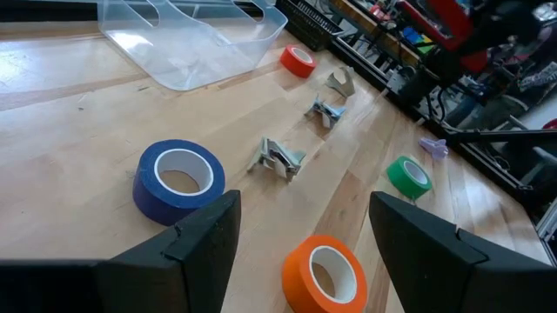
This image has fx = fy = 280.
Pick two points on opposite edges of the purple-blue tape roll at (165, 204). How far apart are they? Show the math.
Physical span ≈ 6.7 cm
Edges: (134, 200), (213, 154)
Span in the image = √((213 - 134)² + (200 - 154)²) = 91 px
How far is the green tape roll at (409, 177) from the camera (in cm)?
38.2
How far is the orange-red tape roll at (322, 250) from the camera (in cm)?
22.9
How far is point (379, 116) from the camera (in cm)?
57.0
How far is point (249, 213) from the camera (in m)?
0.241
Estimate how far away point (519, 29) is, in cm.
41.7
